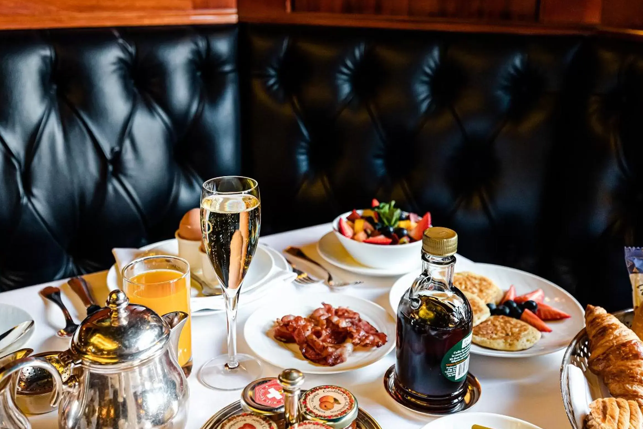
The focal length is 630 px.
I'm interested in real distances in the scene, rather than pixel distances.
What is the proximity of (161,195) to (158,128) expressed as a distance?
17 centimetres

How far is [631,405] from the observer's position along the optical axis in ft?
1.96

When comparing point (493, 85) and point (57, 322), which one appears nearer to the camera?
point (57, 322)

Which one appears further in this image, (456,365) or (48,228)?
(48,228)

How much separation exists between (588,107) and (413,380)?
35.2 inches

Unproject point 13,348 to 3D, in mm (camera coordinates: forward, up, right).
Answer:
(783, -162, -372)

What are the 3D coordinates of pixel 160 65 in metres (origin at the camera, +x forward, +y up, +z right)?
(1.52, 0.35, -0.38)

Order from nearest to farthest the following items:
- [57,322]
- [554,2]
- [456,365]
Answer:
[456,365] → [57,322] → [554,2]

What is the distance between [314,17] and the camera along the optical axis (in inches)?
62.1

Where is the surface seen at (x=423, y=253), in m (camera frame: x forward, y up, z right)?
(0.67, -0.04, 0.11)

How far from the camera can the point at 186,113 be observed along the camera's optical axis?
1584 millimetres

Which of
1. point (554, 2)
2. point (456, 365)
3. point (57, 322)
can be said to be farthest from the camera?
point (554, 2)

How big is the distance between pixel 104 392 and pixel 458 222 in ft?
3.56

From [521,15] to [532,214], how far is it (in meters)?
0.46

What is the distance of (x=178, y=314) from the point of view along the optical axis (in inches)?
26.1

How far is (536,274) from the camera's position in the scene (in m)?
1.52

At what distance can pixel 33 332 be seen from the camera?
0.84 metres

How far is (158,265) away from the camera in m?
0.79

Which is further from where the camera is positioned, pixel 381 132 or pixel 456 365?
pixel 381 132

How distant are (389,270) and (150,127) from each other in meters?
0.79

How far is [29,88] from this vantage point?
4.50 feet

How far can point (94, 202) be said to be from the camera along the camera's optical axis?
1.51 meters

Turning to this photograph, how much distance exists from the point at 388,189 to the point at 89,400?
3.56 feet
